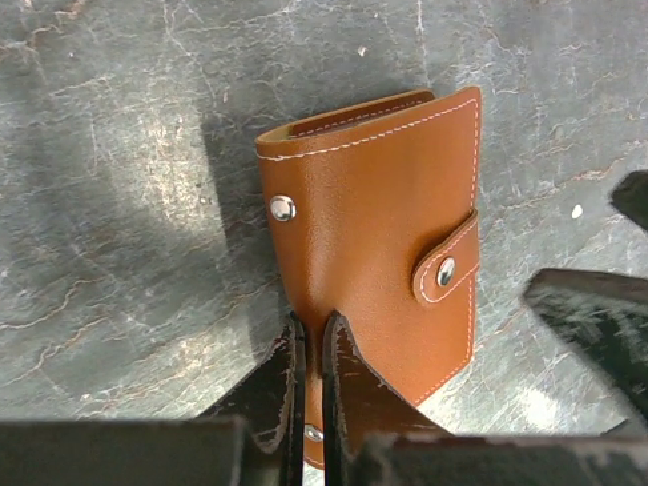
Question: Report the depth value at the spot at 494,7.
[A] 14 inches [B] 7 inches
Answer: [B] 7 inches

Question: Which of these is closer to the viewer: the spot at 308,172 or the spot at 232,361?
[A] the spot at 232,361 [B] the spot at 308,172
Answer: [B] the spot at 308,172

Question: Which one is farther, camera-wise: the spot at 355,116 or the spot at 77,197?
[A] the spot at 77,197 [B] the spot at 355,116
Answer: [B] the spot at 355,116

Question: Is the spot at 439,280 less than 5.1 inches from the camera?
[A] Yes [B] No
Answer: [B] No

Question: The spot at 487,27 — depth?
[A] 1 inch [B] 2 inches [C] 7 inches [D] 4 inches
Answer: [C] 7 inches

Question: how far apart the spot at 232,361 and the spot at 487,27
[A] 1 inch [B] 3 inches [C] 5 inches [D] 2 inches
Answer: [C] 5 inches

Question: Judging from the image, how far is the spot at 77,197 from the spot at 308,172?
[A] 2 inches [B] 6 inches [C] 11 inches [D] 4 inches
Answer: [A] 2 inches

